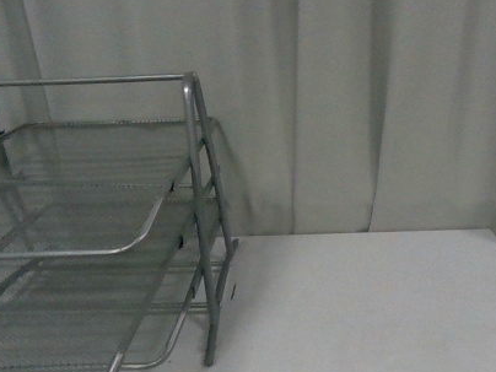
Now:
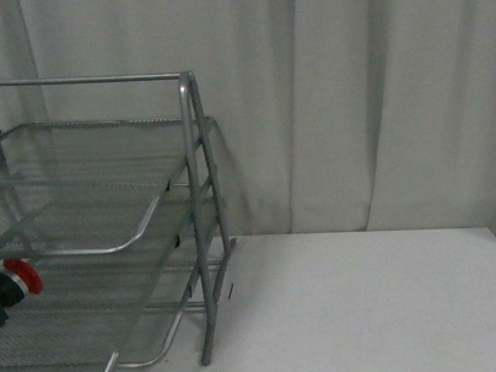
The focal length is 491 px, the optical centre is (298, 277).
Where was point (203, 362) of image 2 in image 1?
[205, 363]
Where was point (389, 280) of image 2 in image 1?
[391, 281]
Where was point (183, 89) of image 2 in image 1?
[187, 89]
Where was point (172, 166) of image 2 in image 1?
[175, 167]
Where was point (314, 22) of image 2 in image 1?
[317, 23]
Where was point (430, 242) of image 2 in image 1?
[432, 243]
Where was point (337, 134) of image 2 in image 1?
[339, 135]
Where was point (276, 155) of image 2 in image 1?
[279, 156]
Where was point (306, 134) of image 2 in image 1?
[308, 135]
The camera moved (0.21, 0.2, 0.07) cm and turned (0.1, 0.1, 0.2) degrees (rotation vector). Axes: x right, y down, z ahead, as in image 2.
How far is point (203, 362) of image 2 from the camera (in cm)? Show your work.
Match in image 1: (205, 363)
Lens distortion: small
Without the rotation = (205, 363) rotated by (-0.1, -0.1, -0.2) degrees = (204, 364)
Parallax in y = 364 − 362 = 2 px, too small to triangulate
Depth by eye ≈ 50.4 cm
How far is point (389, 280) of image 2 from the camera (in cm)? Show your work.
Match in image 1: (391, 281)
Lens distortion: small
Without the rotation = (391, 281) rotated by (-0.1, -0.1, -0.2) degrees = (390, 282)
Parallax in y = 282 − 280 = 2 px, too small to triangulate
Depth by eye ≈ 63.6 cm
